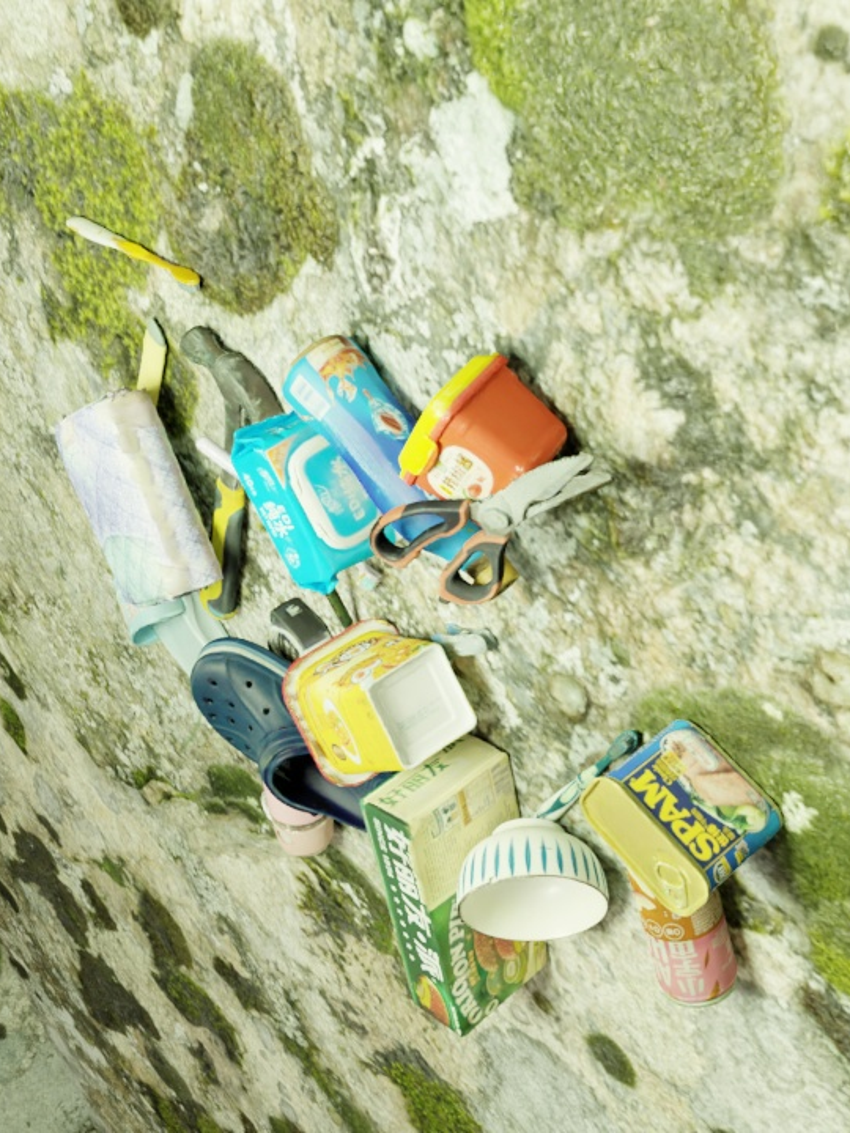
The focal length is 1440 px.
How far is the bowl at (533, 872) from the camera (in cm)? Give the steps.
Edge pixels: (458, 882), (607, 882)
Actual size across the line of sight: about 11.6 cm
Size in the image = 607 - 458 = 149 px
Distance from the camera = focal length * actual size / size in the image = 1440 * 11.6 / 149 = 112.1 cm
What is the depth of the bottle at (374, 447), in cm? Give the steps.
Edge pixels: (296, 358), (485, 602)
Actual size across the line of sight: about 21.7 cm
Size in the image = sqrt((485 - 296)^2 + (602 - 358)^2) = 309 px
Distance from the camera = focal length * actual size / size in the image = 1440 * 21.7 / 309 = 101.1 cm
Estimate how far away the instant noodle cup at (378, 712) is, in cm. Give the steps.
Edge pixels: (302, 737), (449, 660)
Actual size across the line of sight: about 13.1 cm
Size in the image = sqrt((449 - 302)^2 + (737 - 660)^2) = 166 px
Distance from the camera = focal length * actual size / size in the image = 1440 * 13.1 / 166 = 113.6 cm
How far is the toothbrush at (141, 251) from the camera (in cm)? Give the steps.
Edge pixels: (67, 219), (201, 283)
Actual size across the line of sight: about 12.6 cm
Size in the image = sqrt((201 - 67)^2 + (283 - 219)^2) = 148 px
Distance from the camera = focal length * actual size / size in the image = 1440 * 12.6 / 148 = 122.6 cm
